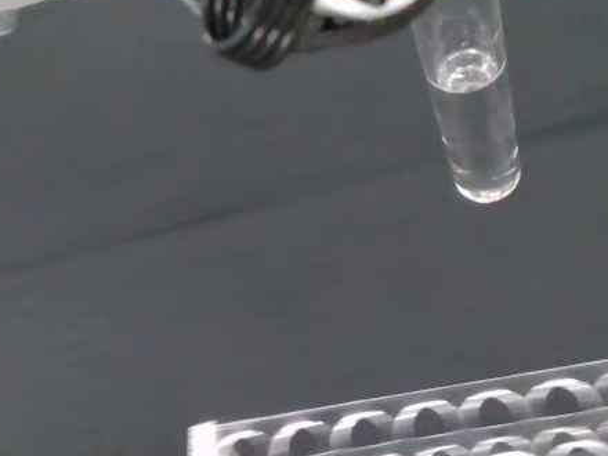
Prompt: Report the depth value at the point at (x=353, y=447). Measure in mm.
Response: 383 mm

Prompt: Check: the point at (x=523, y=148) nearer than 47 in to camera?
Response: yes

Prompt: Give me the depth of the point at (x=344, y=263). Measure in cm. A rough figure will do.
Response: 46 cm

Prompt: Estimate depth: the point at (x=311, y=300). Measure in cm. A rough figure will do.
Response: 45 cm

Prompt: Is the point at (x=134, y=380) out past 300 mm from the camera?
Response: yes

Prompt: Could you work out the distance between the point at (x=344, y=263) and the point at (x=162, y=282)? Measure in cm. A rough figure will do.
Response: 11 cm

